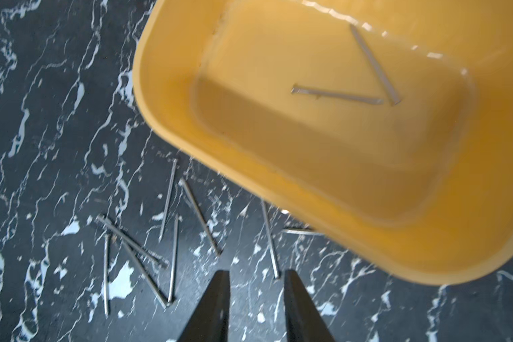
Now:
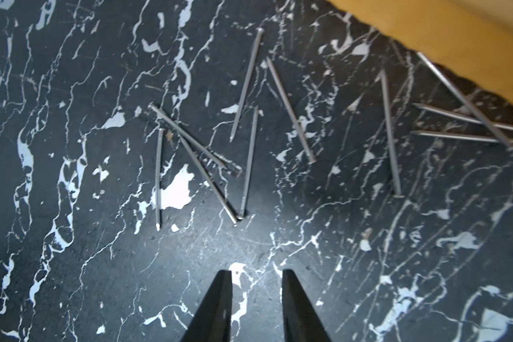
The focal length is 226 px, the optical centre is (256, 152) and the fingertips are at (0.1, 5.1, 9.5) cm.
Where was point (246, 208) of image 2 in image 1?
[173, 295]
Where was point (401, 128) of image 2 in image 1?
[276, 227]
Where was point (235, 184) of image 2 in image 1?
[164, 276]
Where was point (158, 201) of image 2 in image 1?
[107, 292]
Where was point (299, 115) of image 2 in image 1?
[207, 220]
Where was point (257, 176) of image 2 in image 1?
[180, 268]
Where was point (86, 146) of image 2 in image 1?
[48, 249]
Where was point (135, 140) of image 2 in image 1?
[87, 243]
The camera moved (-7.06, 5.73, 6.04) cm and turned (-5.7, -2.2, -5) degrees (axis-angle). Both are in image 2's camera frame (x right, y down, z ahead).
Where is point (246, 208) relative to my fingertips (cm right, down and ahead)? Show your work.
Match in image 1: (173, 295)
Lens distortion: small
Without the rotation = (173, 295) rotated by (5.7, 2.2, 5) degrees = (176, 257)
Shift in x = 176 - 246 = -70 px
Pixels from centre = 176 - 256 = -80 px
Depth = (focal length × move right - pixels from centre × move ahead) / shift = (226 × (-7.06) - (-80) × 6.04) / (-70) = (-1595.56 - (-483.2)) / (-70) = -1112.36 / (-70) = 15.9 cm
Right of the camera ≈ -0.7 cm
Down from the camera ≈ 3.8 cm
Offset = (right, down, depth) - fingertips = (-0.7, 3.8, 15.9) - (0.1, 5.1, 9.5) = (-0.8, -1.3, 6.4) cm
Would the fingertips close on that exact spot? no
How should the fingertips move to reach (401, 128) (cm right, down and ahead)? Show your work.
Match in image 1: (276, 227)
Lens distortion: small
Without the rotation = (276, 227) rotated by (5.7, 2.2, 5) degrees = (279, 205)
Shift in x = 279 - 401 = -122 px
Pixels from centre = 279 - 256 = 23 px
Depth = (focal length × move right - pixels from centre × move ahead) / shift = (226 × (-7.06) - 23 × 6.04) / (-122) = (-1595.56 - 138.92) / (-122) = -1734.48 / (-122) = 14.2 cm
Right of the camera = (x - centre x) × depth / focal length = (401 - 256) × 14.2 / 226 = 9.1 cm
Down from the camera = (y - centre y) × depth / focal length = (128 - 152) × 14.2 / 226 = -1.5 cm
Offset = (right, down, depth) - fingertips = (9.1, -1.5, 14.2) - (0.1, 5.1, 9.5) = (9.0, -6.6, 4.7) cm
Would the fingertips close on that exact spot? no
